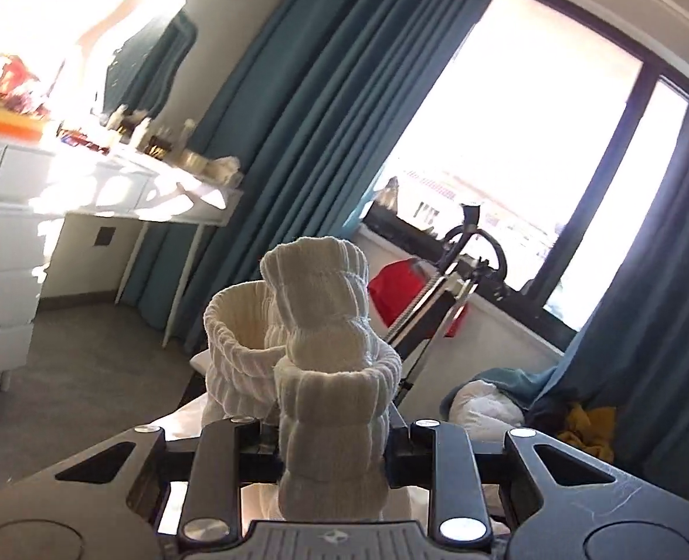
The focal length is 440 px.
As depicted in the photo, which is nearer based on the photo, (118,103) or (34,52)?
(34,52)

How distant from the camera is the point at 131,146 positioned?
1391 millimetres

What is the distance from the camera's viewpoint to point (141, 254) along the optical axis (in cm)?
192.7

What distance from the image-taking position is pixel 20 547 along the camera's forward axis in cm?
4.2

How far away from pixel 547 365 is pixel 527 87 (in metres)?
1.207

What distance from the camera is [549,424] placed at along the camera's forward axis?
4.106ft

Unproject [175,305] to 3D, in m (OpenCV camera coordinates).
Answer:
(-0.755, 0.109, 1.848)

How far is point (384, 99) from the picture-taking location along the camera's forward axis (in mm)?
1656

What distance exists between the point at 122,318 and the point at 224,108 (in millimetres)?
1096

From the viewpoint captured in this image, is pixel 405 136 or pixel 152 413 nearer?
pixel 152 413

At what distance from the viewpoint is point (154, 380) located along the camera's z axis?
1623mm

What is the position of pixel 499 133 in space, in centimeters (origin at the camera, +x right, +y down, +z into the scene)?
(67.7, -64.4, 175.0)

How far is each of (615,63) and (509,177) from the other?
82.2 cm

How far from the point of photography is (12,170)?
2.539 feet

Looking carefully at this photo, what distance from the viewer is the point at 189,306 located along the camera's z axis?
1931mm

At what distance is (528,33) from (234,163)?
1.469 metres

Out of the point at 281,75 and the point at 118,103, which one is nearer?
the point at 118,103
